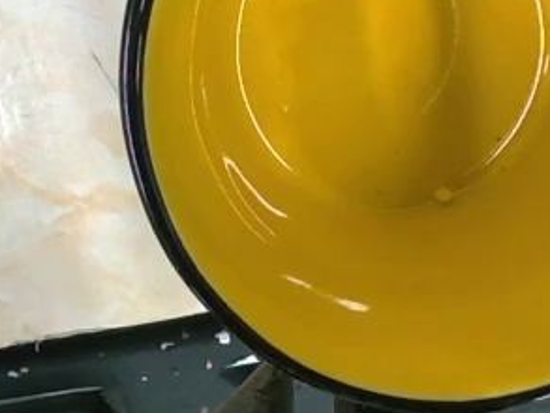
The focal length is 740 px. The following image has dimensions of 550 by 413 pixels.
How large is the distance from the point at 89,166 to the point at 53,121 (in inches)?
0.51

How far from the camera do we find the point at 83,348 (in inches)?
7.75

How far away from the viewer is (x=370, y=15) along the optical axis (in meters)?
0.16

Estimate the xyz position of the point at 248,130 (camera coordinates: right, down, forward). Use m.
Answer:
(-0.005, -0.015, 0.153)

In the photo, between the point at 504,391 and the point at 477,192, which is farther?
the point at 477,192

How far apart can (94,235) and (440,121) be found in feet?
0.29

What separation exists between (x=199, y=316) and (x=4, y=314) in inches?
1.95

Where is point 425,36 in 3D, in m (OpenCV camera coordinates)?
(0.032, -0.036, 0.158)

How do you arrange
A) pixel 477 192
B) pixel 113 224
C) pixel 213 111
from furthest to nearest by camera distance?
pixel 113 224
pixel 477 192
pixel 213 111

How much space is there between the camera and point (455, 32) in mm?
157

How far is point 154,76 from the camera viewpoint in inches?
3.65

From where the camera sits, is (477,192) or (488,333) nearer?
(488,333)

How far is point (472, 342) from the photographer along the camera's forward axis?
11.5cm

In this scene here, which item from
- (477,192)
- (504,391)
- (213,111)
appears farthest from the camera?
(477,192)

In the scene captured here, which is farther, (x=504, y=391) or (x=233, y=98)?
(x=233, y=98)

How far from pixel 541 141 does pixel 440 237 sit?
30mm

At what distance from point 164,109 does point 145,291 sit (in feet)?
0.33

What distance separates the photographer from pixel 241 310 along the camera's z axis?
0.333 ft

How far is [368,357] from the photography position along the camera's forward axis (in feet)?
0.36

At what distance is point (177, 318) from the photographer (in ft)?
0.64

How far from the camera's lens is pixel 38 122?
0.18 meters

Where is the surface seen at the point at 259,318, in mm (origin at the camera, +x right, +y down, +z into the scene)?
(-2, 16, 105)

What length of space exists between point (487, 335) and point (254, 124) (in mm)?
66
